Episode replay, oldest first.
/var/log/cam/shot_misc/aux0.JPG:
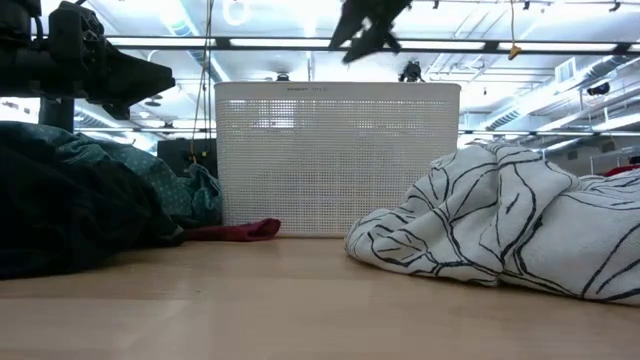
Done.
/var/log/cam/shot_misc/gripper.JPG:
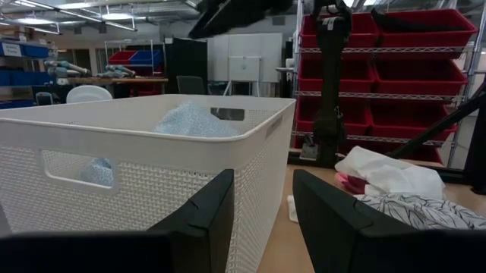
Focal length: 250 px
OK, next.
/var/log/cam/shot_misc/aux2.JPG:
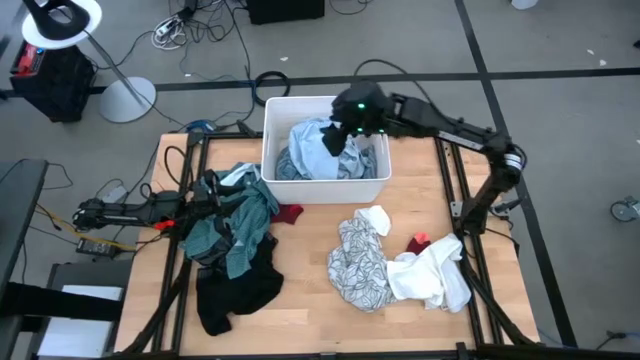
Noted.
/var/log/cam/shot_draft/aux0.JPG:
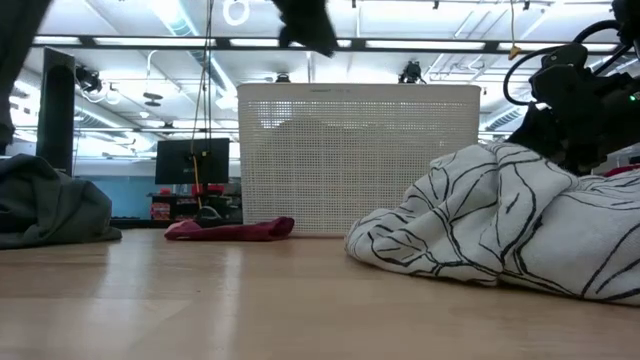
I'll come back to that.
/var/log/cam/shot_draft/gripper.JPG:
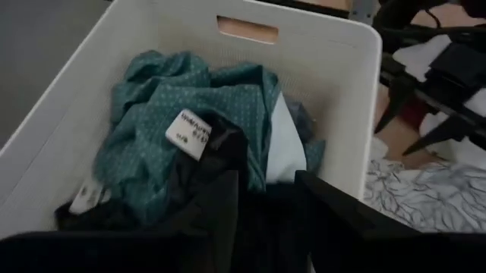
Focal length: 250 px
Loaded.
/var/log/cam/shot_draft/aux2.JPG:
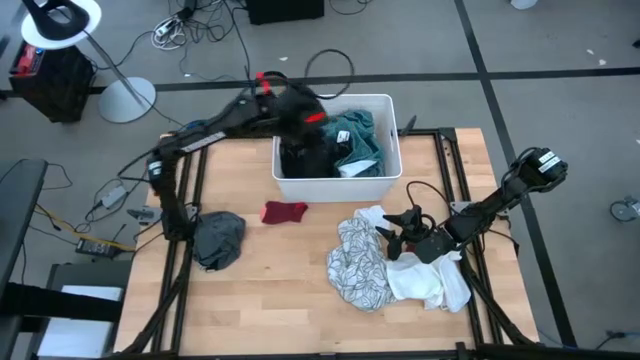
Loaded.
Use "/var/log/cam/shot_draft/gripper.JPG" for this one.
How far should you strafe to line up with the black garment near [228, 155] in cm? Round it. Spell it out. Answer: three centimetres left
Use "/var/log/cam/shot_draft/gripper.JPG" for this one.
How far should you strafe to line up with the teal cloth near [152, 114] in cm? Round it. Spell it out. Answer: eleven centimetres left
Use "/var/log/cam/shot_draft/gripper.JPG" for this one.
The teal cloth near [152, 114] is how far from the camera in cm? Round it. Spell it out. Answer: twenty-seven centimetres
